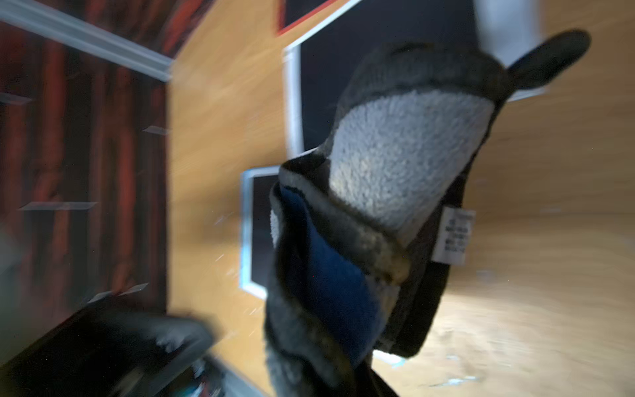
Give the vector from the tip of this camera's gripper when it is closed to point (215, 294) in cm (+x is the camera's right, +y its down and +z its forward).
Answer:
(-21.1, 13.4, 35.6)

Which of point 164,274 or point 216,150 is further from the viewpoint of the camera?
point 164,274

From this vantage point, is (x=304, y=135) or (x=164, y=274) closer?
(x=304, y=135)

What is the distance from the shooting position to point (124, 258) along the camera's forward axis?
2.077 feet

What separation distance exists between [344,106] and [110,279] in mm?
831

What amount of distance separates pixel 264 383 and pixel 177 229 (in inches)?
17.29

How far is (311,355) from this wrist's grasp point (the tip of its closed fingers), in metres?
0.04

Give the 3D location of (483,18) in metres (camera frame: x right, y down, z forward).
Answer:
(0.126, -0.128, 0.170)

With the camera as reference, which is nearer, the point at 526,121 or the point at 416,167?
the point at 416,167

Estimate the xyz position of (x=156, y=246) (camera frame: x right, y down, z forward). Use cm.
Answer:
(-50.9, 14.5, 69.4)

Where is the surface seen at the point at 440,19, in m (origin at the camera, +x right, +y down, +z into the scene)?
(0.104, -0.141, 0.189)

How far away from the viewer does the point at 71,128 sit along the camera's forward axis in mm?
571

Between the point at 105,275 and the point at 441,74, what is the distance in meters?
0.85

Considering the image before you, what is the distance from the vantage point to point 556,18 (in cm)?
14.6

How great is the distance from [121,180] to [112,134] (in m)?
0.12

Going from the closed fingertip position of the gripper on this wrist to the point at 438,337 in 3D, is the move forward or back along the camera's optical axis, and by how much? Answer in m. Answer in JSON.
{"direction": "forward", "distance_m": 0.091}

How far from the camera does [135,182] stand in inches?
26.14

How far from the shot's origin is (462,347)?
0.576ft

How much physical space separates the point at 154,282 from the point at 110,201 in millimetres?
254

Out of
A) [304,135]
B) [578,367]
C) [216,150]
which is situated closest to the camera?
[578,367]

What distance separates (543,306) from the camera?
14.7 centimetres

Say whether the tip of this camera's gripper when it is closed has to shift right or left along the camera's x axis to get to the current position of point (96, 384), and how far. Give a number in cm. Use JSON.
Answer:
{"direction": "left", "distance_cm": 13.0}

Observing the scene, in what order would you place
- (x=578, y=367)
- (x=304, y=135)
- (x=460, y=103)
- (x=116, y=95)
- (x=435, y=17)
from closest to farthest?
(x=460, y=103) < (x=578, y=367) < (x=435, y=17) < (x=304, y=135) < (x=116, y=95)

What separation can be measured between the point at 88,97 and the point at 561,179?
93.2 cm

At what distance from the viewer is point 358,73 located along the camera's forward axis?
0.214ft

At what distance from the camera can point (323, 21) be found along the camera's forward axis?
0.902ft

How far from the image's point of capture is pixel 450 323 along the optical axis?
18.1cm
